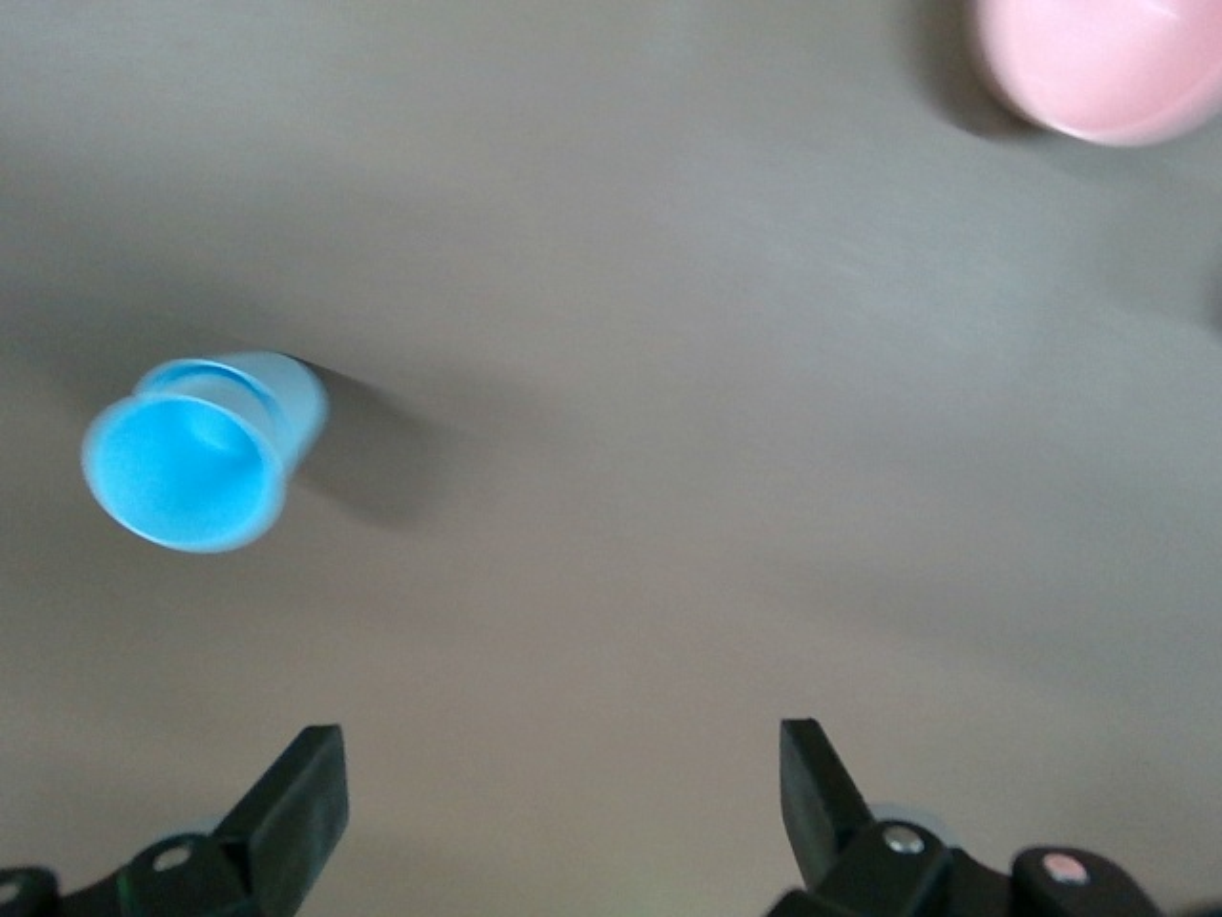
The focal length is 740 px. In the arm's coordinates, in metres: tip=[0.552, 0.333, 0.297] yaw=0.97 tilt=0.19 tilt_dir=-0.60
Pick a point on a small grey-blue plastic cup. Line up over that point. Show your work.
Small grey-blue plastic cup: at (193, 459)
Going straight down, the gripper lands at: (592, 409)
Offset right in the image ≈ -0.207 m
Offset up in the image ≈ -0.006 m
Image right, in the arm's axes = (cos(yaw), sin(yaw)) = (cos(0.97), sin(0.97)) = (0.565, 0.825)
Image up, in the arm's axes = (-sin(yaw), cos(yaw)) = (-0.825, 0.565)
Move = offset right × image right + offset up × image up = -0.207 × (0.565, 0.825) + (-0.006) × (-0.825, 0.565) = (-0.112, -0.174) m
Target = tip + move = (0.552, 0.333) + (-0.112, -0.174) = (0.440, 0.159) m
Distance to move = √((-0.112)² + (-0.174)²) = 0.207 m
Lined up already (within 0.02 m)? 0.207 ≥ 0.02, so no
